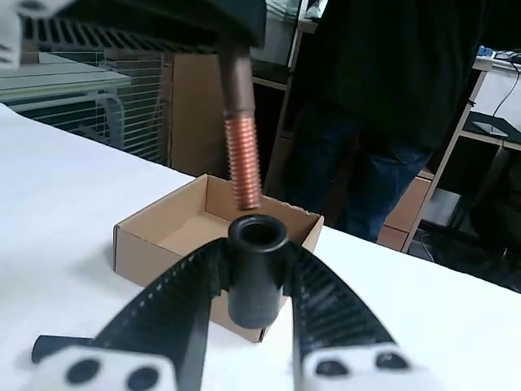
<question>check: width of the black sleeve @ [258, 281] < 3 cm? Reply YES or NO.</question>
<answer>YES</answer>
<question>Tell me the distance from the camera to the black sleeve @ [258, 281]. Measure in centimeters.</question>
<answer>Roughly 12.6 cm from the viewpoint.</answer>
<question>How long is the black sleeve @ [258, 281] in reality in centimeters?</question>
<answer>around 4.4 cm</answer>
